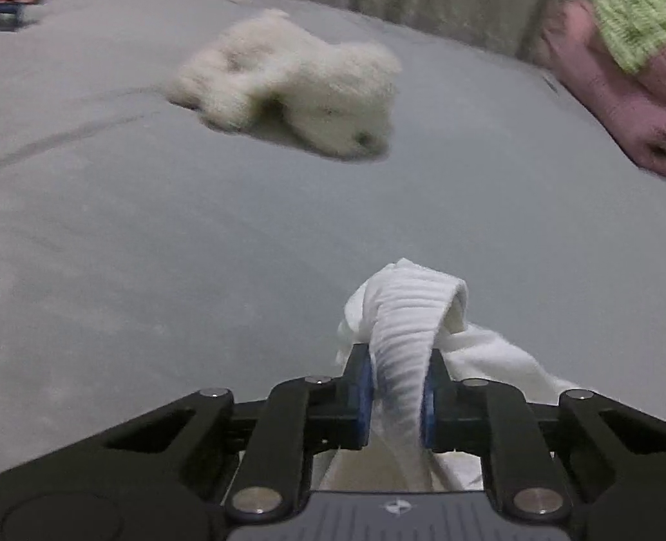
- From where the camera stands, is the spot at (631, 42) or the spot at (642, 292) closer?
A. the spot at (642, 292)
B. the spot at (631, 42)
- A
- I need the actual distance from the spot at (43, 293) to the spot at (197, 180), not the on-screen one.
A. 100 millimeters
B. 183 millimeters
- B
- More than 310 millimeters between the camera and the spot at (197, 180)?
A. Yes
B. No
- A
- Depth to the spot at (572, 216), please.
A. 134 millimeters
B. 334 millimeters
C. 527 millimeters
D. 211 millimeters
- C
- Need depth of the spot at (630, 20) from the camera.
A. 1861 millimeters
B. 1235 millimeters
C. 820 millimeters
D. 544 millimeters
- C
